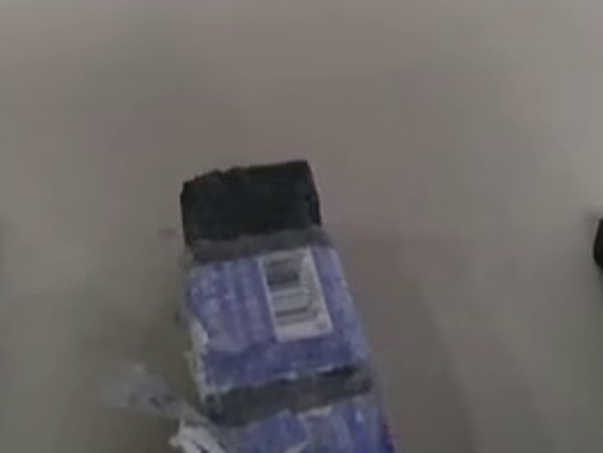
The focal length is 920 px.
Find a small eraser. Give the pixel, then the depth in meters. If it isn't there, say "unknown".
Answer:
(280,380), 0.083 m
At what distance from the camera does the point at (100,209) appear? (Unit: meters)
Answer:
0.105 m.
